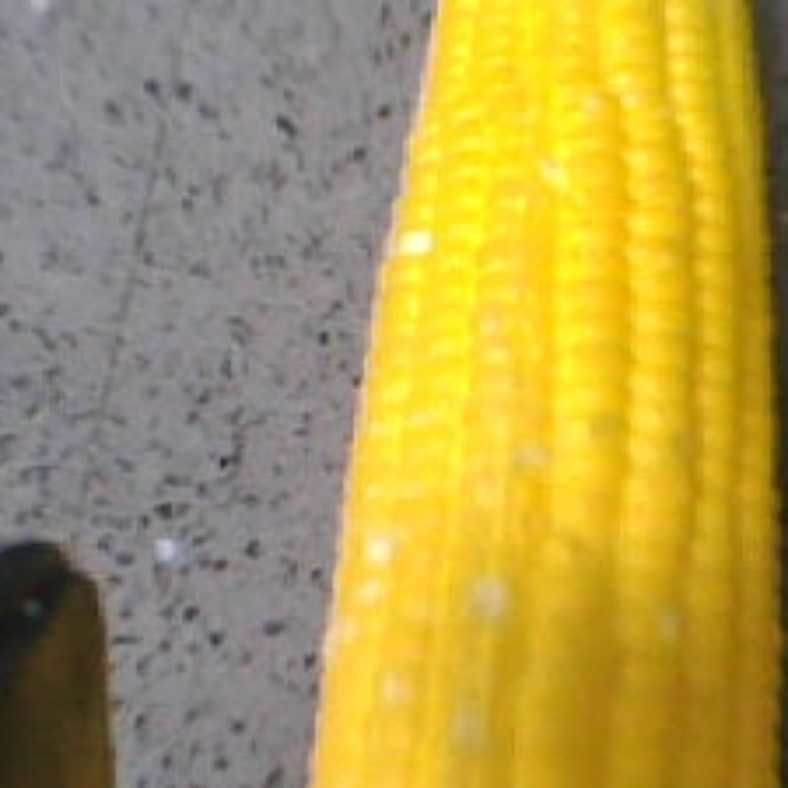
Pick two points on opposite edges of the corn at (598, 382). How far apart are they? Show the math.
Physical size ~ 4.7 cm
Edges: (366, 380), (768, 385)
Size in the image = sqrt((768 - 366)**2 + (385 - 380)**2) = 402 px
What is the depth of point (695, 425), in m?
0.19
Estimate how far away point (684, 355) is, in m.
0.19
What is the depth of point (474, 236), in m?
0.20
